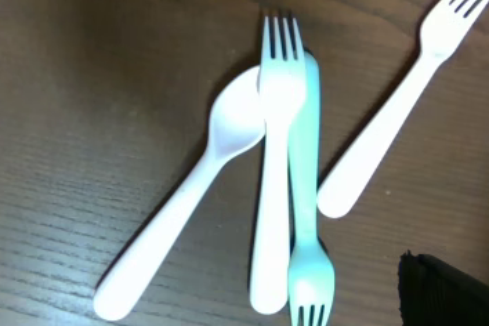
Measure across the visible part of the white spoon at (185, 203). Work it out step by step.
Physical size ≈ 14.4 cm
Edges: (112, 319), (257, 89)
Apparent size = sqrt((257 - 112)^2 + (319 - 89)^2) = 272 px
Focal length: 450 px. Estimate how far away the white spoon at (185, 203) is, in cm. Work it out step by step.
Distance from the camera = focal length * physical size / apparent size = 450 * 14.4 / 272 = 23.8 cm
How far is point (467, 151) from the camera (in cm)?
26.1
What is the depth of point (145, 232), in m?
0.238
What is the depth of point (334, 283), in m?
0.254
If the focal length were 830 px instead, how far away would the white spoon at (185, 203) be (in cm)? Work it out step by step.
Distance from the camera = focal length * physical size / apparent size = 830 * 14.4 / 272 = 43.9 cm
